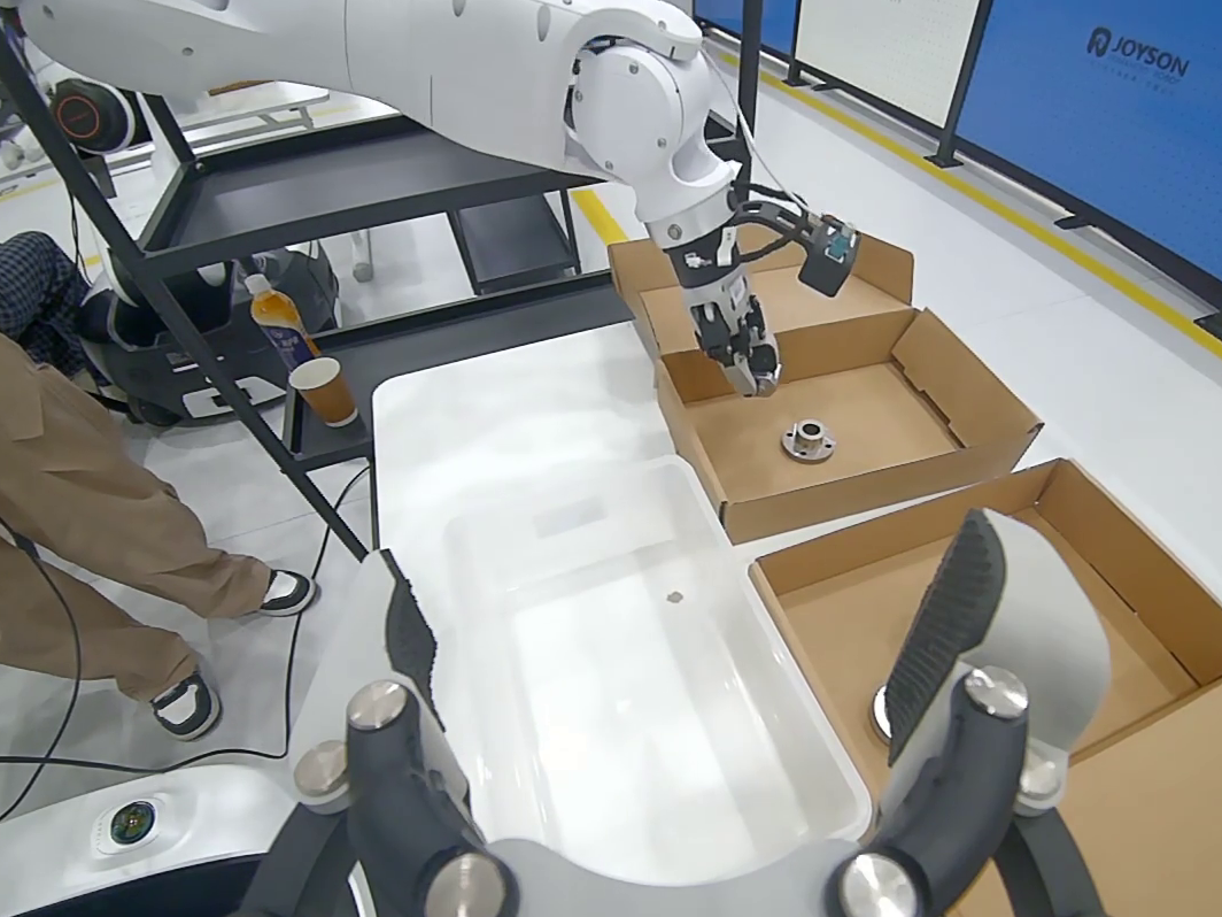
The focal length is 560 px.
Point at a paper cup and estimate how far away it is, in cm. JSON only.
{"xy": [323, 393], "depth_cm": 87.0}
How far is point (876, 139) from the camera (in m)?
2.670
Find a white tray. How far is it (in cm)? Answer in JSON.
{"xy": [530, 679], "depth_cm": 42.1}
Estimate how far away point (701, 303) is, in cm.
48.5
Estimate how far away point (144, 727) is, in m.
0.945
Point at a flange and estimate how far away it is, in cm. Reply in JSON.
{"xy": [809, 442], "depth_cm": 56.2}
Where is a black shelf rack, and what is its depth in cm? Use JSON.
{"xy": [323, 187], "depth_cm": 74.2}
